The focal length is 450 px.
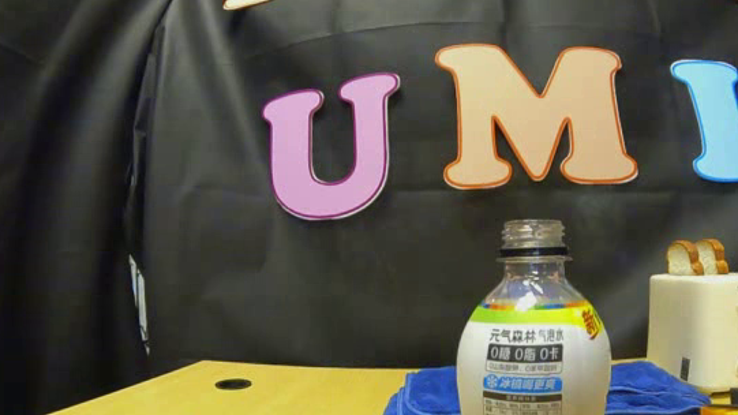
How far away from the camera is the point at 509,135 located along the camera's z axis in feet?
2.463

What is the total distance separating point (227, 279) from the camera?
0.773m

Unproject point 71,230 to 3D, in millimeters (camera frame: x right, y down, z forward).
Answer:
(-531, 18, 641)

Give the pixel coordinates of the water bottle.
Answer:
[531,412]

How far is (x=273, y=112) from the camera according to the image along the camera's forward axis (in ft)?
2.761

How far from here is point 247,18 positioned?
898 millimetres

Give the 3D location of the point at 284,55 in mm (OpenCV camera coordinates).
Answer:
(-186, -367, 862)

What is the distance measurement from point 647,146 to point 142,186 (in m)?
0.966

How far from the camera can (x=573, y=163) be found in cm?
72.4

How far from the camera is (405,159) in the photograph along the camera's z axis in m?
0.780

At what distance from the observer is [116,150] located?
2.402 ft

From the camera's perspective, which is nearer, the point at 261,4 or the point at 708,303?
the point at 708,303

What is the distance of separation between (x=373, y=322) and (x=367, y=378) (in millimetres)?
149

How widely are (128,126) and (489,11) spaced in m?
0.765

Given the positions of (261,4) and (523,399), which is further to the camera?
(261,4)

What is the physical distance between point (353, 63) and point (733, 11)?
945 mm

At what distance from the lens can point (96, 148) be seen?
27.59 inches

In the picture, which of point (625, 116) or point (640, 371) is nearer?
point (640, 371)
